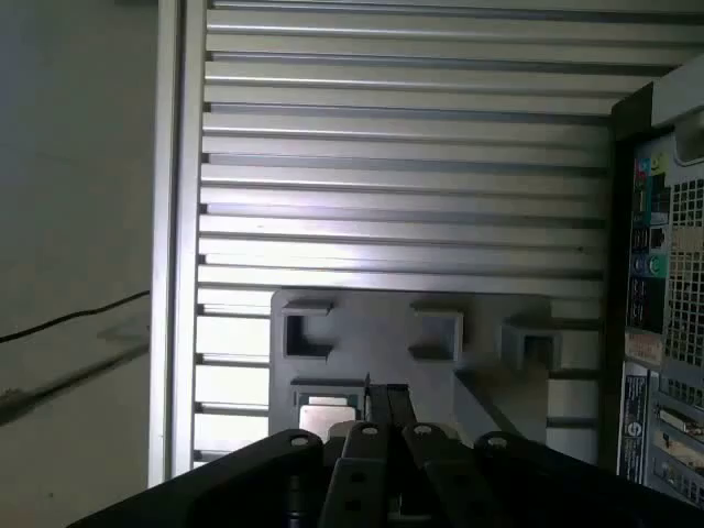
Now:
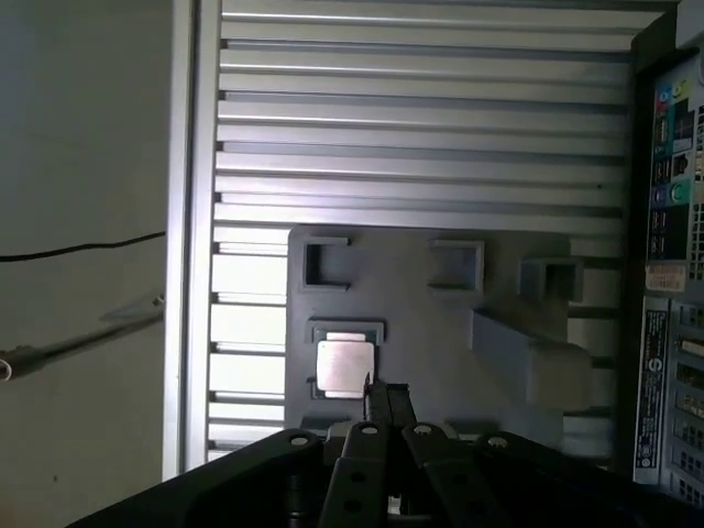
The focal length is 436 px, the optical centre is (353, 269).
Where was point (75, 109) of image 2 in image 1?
[70, 127]
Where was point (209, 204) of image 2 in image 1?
[193, 267]
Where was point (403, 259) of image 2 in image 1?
[385, 322]
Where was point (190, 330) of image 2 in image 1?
[175, 393]
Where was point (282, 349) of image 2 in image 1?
[265, 408]
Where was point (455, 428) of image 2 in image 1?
hidden
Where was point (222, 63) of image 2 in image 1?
[206, 125]
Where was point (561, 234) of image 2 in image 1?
[542, 296]
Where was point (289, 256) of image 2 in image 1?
[272, 321]
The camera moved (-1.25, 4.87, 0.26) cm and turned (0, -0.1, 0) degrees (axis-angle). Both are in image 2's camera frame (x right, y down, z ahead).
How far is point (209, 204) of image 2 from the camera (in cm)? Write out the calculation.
Match in image 1: (193, 267)
Lens distortion: small
With the camera's turn undone = (193, 267) rotated by (0, 0.1, 0) degrees = (194, 267)
Disparity in y = 267 - 204 = 63 px
Pixels from centre = 267 - 269 = -2 px
Depth = (focal length * move down - pixels from centre * move ahead) / disparity = (436 * 4.87 - (-2) * 0.26) / 63 = (2123.32 - (-0.52)) / 63 = 2123.84 / 63 = 33.7 cm
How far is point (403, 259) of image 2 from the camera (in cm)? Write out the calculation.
Match in image 1: (385, 322)
Lens distortion: small
With the camera's turn undone = (385, 322) rotated by (0, 0.1, 0) degrees = (386, 322)
Disparity in y = 322 - 259 = 63 px
Pixels from centre = 322 - 269 = 53 px
Depth = (focal length * move down - pixels from centre * move ahead) / disparity = (436 * 4.87 - 53 * 0.26) / 63 = (2123.32 - 13.78) / 63 = 2109.54 / 63 = 33.5 cm
